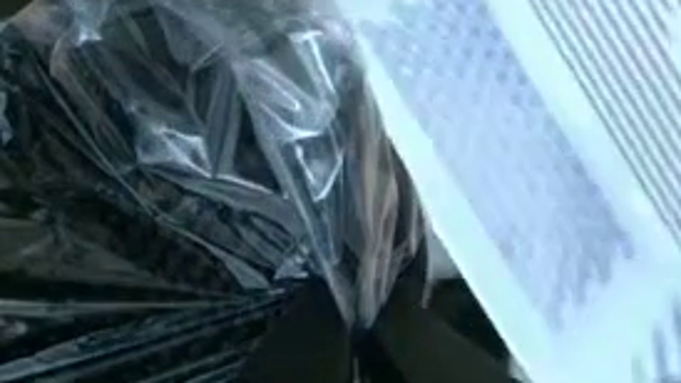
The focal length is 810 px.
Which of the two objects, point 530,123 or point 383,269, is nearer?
point 383,269

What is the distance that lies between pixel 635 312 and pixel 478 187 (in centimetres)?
7.3

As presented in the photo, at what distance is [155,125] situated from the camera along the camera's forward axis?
0.105 metres

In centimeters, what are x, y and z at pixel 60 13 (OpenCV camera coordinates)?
(-3.8, -2.4, 10.5)

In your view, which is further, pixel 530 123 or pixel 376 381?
pixel 530 123

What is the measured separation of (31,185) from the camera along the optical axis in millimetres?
111

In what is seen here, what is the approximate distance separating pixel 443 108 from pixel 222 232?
213 mm

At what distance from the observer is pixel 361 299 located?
0.314 feet

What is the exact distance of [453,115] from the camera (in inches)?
12.28

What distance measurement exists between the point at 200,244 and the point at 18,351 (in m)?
0.031

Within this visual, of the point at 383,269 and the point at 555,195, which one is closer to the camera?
the point at 383,269

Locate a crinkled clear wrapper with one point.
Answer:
(16,242)

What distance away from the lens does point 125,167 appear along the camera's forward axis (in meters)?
0.108

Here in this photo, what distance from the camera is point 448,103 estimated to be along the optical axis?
0.312 metres

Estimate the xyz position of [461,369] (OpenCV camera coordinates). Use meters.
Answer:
(0.011, 0.017, 0.079)

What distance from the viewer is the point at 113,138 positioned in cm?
10.7

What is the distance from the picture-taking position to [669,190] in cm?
31.7
